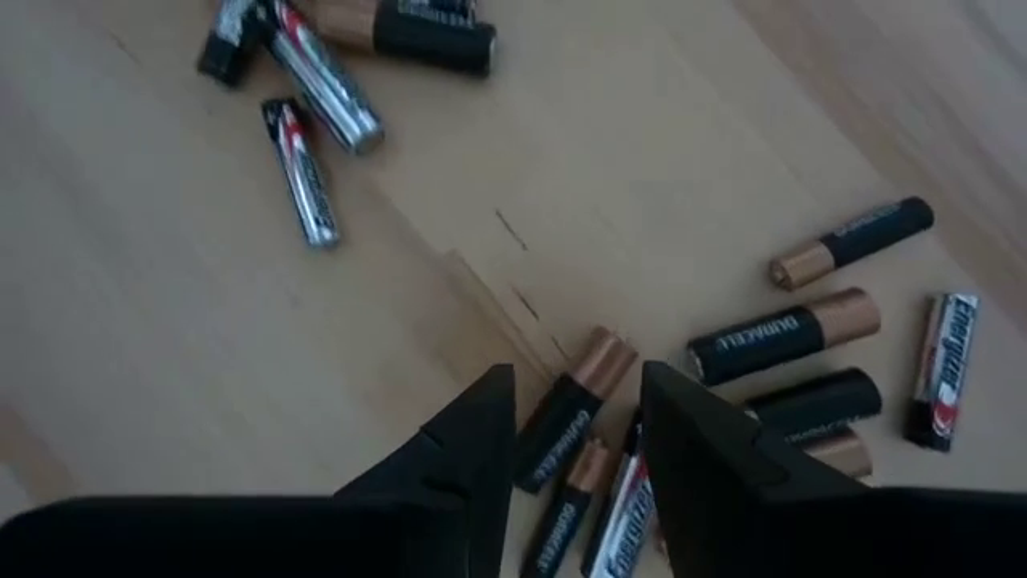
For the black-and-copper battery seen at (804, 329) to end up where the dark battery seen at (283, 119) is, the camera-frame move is 14.3 cm left, 5.9 cm up and 0.7 cm forward.
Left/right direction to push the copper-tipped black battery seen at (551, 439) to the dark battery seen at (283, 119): left.
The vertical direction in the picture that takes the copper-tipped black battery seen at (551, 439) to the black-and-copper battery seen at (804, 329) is up.
